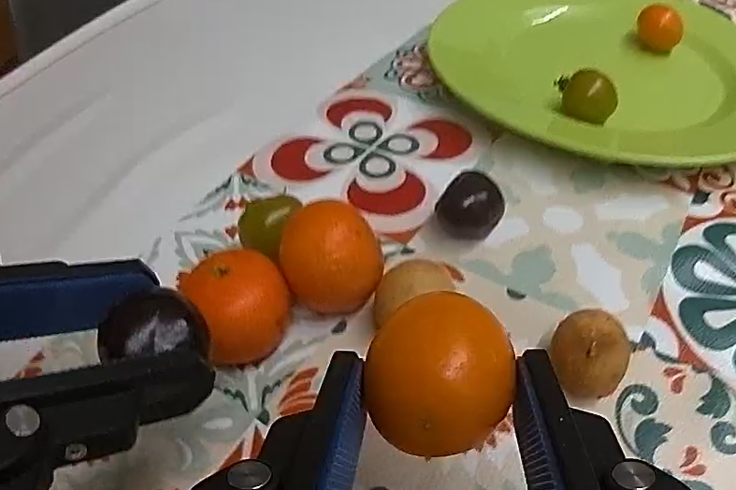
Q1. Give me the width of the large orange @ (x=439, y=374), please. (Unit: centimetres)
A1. 3.0

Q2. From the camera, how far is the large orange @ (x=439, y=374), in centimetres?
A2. 10.7

